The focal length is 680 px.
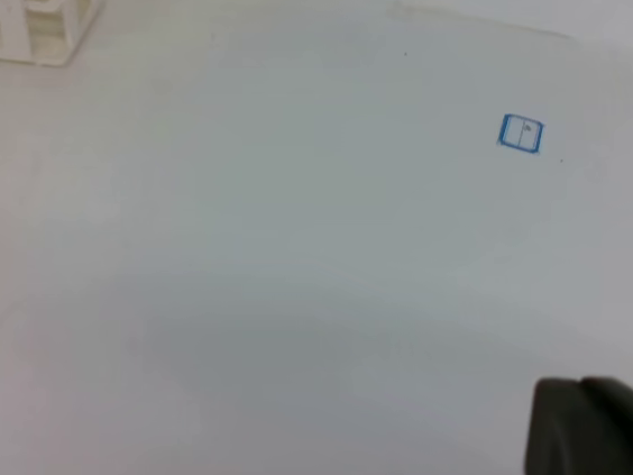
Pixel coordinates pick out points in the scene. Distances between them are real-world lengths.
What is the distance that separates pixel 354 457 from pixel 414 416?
1.31 inches

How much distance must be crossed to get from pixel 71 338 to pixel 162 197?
9.4 centimetres

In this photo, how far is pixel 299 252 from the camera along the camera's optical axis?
33.2cm

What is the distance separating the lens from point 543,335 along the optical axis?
0.32 m

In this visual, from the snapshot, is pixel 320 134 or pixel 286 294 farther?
pixel 320 134

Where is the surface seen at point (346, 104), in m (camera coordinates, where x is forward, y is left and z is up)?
(0.431, -0.019, 0.083)

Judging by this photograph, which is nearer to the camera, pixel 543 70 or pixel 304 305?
pixel 304 305

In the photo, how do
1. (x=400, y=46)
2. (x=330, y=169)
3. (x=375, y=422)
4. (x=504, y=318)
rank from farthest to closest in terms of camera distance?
1. (x=400, y=46)
2. (x=330, y=169)
3. (x=504, y=318)
4. (x=375, y=422)

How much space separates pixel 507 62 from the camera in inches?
19.99

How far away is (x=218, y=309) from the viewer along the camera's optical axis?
29.8 cm

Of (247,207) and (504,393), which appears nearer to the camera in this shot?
(504,393)

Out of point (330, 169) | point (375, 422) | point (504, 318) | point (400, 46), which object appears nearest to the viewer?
point (375, 422)

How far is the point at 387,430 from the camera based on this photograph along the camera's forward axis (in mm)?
272

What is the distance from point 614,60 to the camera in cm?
54.0

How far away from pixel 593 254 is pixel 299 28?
0.832 ft

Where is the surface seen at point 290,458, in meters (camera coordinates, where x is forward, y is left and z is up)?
(0.256, 0.010, -0.083)

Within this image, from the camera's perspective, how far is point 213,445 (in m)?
0.25

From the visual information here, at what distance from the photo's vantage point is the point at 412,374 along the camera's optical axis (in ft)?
0.96

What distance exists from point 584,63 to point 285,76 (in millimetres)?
239

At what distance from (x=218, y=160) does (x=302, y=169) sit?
0.152 feet

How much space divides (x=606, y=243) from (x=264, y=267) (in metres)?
0.19

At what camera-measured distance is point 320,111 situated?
420 mm

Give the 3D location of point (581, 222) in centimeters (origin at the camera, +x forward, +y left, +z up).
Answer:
(38.8, -14.9, 0.8)
